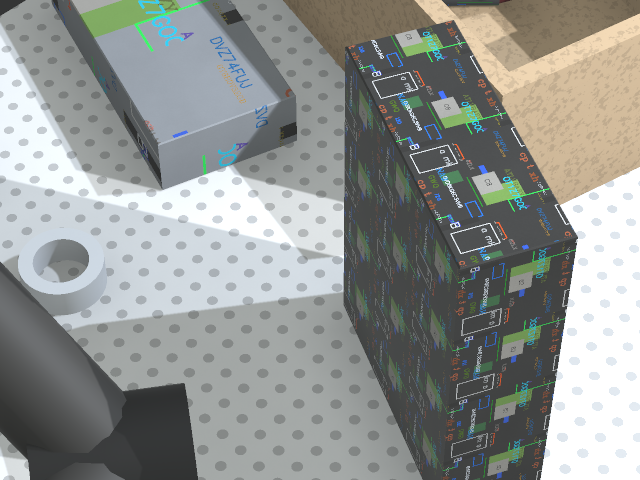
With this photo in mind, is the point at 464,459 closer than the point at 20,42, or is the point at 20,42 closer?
the point at 464,459

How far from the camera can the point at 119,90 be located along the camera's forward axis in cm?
113.7

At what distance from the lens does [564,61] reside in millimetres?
1025

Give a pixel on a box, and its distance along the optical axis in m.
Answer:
(451, 257), 0.830 m

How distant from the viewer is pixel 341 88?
1.18 meters

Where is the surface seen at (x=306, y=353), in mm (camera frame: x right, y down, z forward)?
(-8, 63, 1048)

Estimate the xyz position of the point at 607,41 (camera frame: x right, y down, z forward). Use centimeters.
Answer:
(15.8, -10.9, 103.5)

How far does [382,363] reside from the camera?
1013 mm

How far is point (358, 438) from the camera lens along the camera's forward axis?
1.01 metres

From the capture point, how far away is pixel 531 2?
1.23 meters

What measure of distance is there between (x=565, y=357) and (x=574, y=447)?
2.35 inches

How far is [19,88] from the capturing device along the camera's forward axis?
1.18 metres

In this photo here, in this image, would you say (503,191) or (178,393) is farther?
(503,191)

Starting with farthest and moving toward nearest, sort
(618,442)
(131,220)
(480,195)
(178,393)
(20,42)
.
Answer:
(20,42) > (131,220) > (618,442) > (480,195) > (178,393)

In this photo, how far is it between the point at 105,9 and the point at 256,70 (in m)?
0.11

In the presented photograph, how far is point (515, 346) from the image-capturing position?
88.4 centimetres

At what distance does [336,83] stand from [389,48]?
0.27 m

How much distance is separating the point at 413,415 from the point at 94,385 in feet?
1.04
